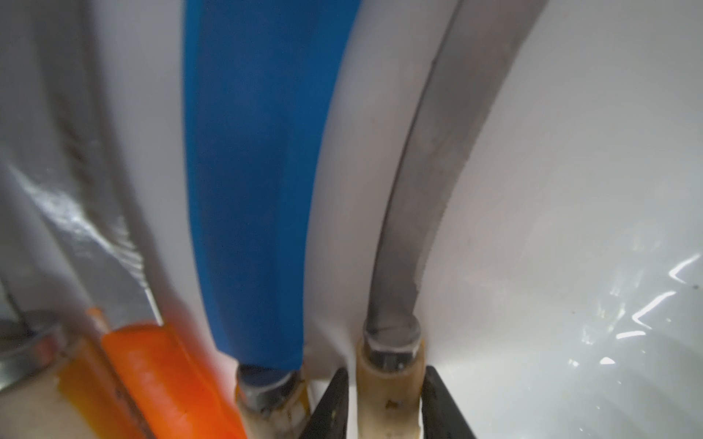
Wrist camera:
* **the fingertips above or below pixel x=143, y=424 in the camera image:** Above
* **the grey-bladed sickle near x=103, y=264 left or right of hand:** Left
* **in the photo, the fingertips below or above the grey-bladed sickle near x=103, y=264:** Below
